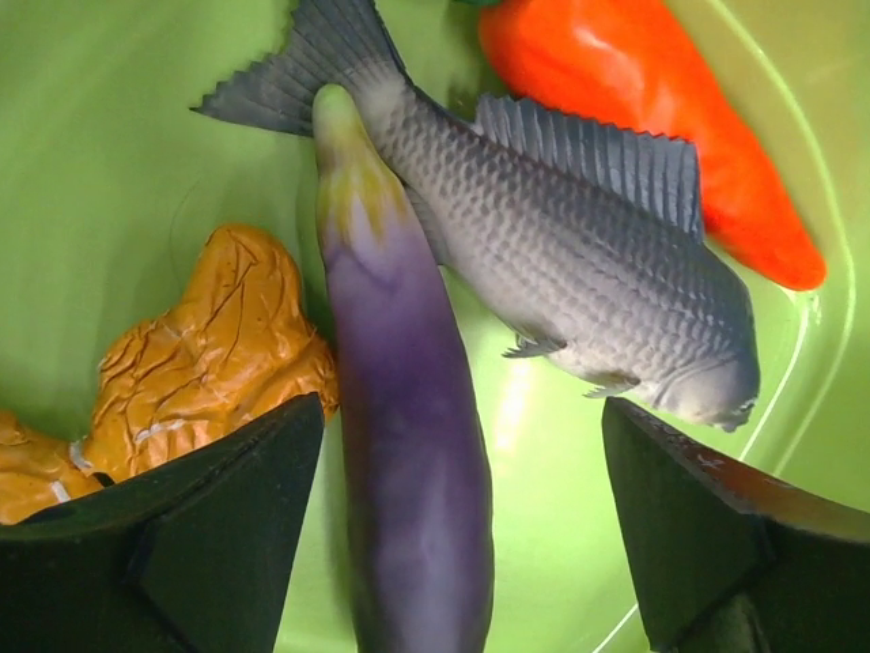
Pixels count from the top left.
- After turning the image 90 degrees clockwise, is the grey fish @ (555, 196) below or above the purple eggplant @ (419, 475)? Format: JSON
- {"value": "below"}
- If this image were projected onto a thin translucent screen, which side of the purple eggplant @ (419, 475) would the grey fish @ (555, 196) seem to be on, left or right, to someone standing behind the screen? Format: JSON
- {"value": "left"}
